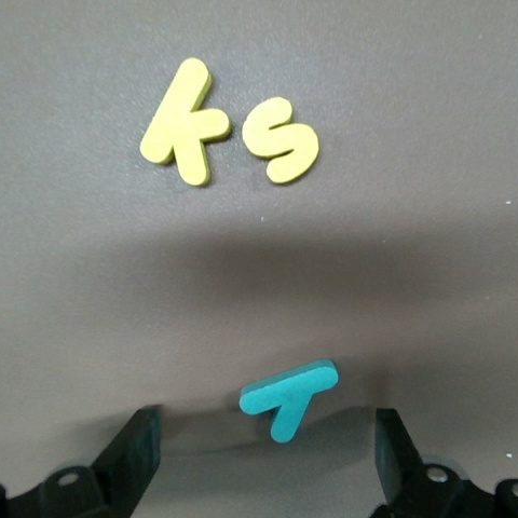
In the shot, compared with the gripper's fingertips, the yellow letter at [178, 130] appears higher.
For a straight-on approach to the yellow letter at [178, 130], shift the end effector 2.5 cm left and 10.6 cm up.
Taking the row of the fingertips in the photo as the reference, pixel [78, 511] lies below it.
